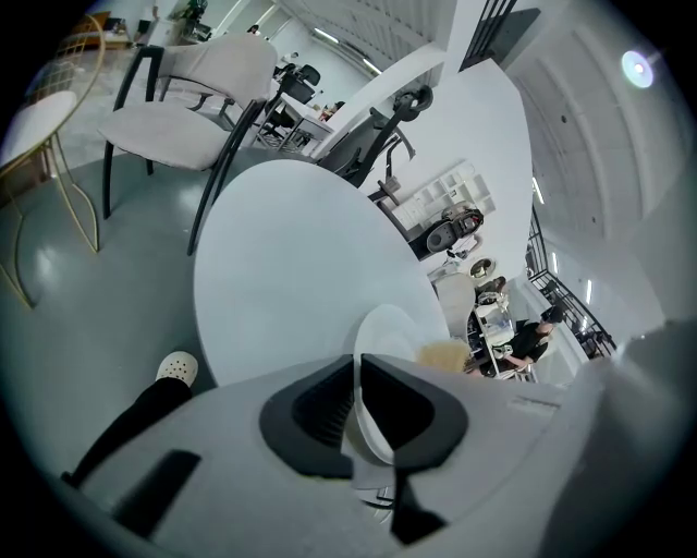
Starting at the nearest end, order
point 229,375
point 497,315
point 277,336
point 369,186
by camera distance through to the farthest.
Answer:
point 229,375 → point 277,336 → point 497,315 → point 369,186

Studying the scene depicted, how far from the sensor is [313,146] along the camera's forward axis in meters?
1.827

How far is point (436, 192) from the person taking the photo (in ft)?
7.645

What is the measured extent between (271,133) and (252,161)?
1.219 metres

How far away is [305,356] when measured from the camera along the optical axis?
4.68 inches

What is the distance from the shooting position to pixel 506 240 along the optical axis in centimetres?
228.8

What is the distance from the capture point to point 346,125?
1.654 meters

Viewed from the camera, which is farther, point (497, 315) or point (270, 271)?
point (497, 315)

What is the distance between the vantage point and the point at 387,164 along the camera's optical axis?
154.5cm

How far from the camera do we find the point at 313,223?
0.177m

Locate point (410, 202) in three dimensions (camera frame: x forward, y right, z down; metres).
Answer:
(2.286, 0.834, -1.106)

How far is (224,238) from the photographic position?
0.308ft

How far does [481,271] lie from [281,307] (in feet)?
11.716

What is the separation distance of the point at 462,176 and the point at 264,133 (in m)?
2.922

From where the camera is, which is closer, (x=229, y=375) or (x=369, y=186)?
(x=229, y=375)

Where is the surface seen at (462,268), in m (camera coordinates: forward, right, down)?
(2.784, 2.025, -0.140)

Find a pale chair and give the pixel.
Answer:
(196, 98)

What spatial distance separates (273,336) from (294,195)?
0.500 feet
